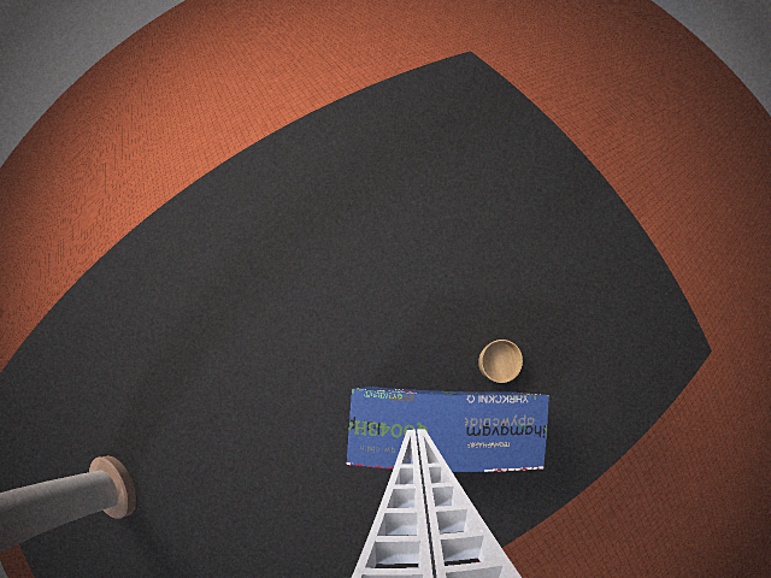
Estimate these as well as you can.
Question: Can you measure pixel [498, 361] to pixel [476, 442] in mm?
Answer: 113 millimetres

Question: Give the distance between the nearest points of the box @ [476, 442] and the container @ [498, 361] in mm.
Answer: 9 millimetres

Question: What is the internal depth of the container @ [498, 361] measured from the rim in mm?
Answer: 13 millimetres

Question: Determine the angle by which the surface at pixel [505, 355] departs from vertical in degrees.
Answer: 90 degrees

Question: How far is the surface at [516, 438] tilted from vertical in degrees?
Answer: 90 degrees

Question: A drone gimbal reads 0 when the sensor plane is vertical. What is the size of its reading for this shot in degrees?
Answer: 74 degrees

